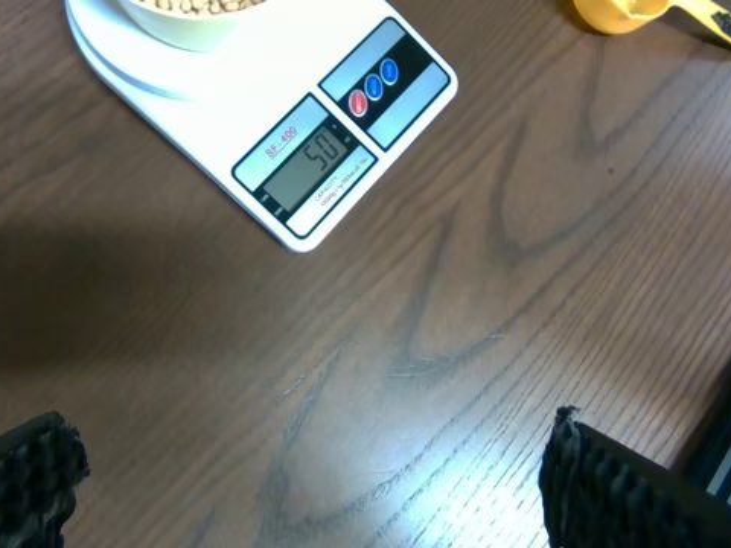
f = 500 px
Q1. Tell the distance of the fingers tips to the pale yellow bowl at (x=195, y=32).
A1. 21.3 centimeters.

Q2. Along the direction of approach, how far does the scale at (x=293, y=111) lie ahead of the tips?
A2. 22.0 centimeters.

Q3. Up or down in my own frame, to aim at the scale?
A3. Up.

Q4. Which side of the fingers is the scale on, and how far over?
A4. Left 1.3 centimeters.

